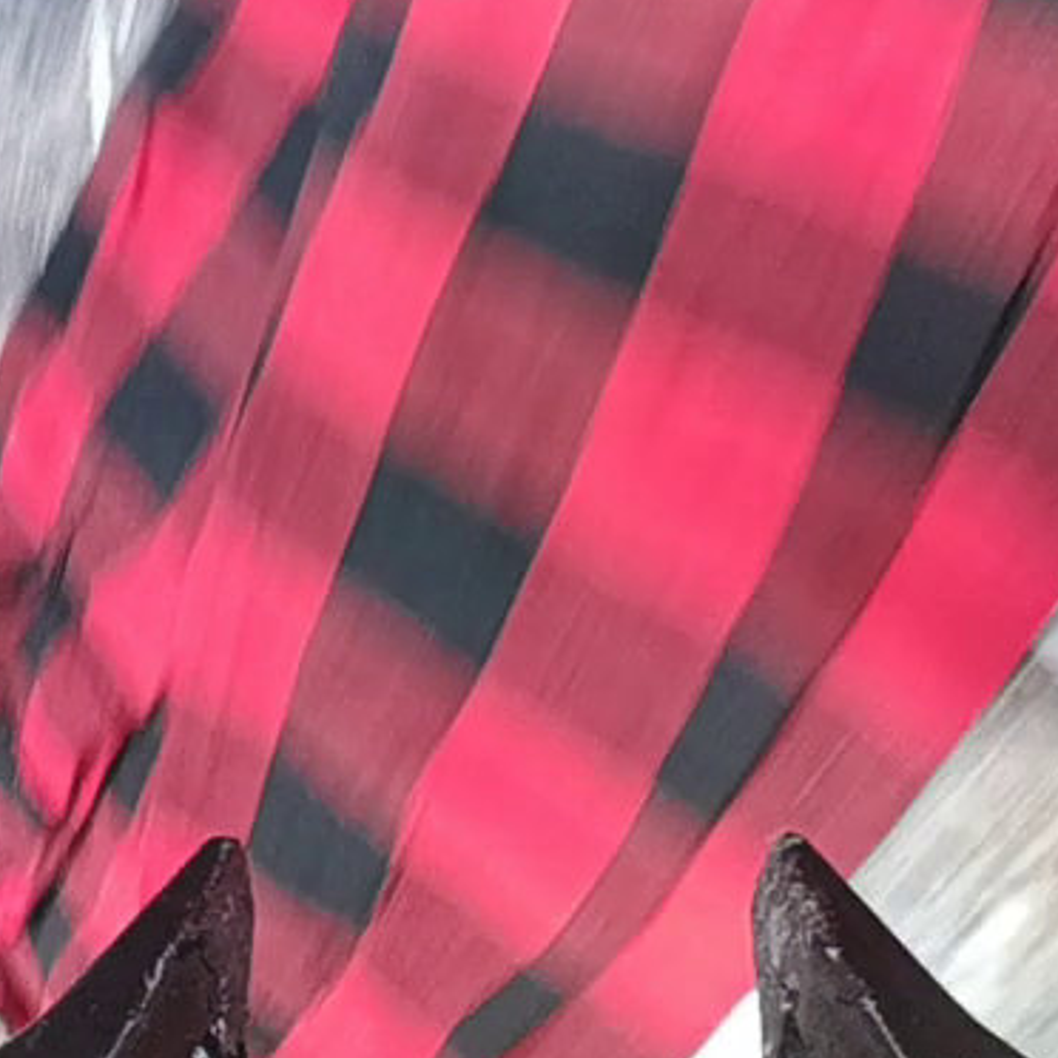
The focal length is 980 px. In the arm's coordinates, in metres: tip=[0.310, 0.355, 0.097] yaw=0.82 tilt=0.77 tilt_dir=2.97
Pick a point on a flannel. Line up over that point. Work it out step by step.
Flannel: pixel (649, 263)
Spot straight below the gripper: (704, 757)
Offset right in the image ≈ -0.006 m
Offset up in the image ≈ 0.086 m
Image right, in the arm's axes = (cos(yaw), sin(yaw)) = (cos(0.82), sin(0.82)) = (0.682, 0.731)
Image up, in the arm's axes = (-sin(yaw), cos(yaw)) = (-0.731, 0.682)
Move = offset right * image right + offset up * image up = -0.006 * (0.682, 0.731) + 0.086 * (-0.731, 0.682) = (-0.067, 0.054) m
Target = tip + move = (0.310, 0.355) + (-0.067, 0.054) = (0.243, 0.409) m
Distance to move = sqrt((-0.067)^2 + 0.054^2) = 0.086 m
Lined up before the move (within 0.02 m)? 0.086 >= 0.02, so no
